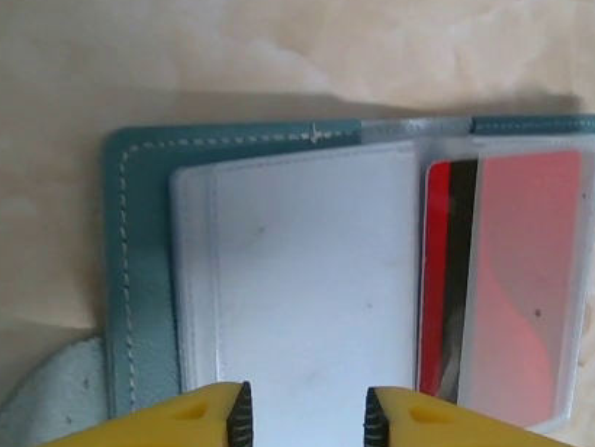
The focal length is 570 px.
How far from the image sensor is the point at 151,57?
0.349 ft

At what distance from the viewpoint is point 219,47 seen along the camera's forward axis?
0.113m

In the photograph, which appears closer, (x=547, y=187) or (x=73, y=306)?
(x=73, y=306)

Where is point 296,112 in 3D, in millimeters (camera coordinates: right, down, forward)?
(0, -25, 127)

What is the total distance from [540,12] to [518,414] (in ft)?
0.396

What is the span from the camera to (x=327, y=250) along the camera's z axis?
0.126 metres

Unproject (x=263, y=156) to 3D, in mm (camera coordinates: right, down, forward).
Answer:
(-7, -14, 115)

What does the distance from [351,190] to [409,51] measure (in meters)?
0.042

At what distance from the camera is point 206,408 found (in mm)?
82

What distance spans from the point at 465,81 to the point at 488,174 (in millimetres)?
28

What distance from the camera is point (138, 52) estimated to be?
0.105m

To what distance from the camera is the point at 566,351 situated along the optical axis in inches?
6.97

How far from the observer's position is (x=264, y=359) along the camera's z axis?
0.122 m

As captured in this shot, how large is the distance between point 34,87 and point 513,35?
0.422 ft

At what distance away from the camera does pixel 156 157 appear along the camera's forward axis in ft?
0.341

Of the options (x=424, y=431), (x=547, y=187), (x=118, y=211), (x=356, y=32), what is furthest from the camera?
(x=547, y=187)

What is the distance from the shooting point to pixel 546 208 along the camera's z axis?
6.22 inches

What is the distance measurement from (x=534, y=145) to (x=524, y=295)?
43mm

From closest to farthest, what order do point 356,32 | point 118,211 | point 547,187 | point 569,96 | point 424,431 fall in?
point 424,431 → point 118,211 → point 356,32 → point 547,187 → point 569,96

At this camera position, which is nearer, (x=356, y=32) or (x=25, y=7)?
(x=25, y=7)

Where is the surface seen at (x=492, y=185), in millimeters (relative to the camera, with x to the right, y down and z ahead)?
(51, -10, 147)

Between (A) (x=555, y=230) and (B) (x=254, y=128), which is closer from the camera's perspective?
(B) (x=254, y=128)

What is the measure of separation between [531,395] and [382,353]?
63mm
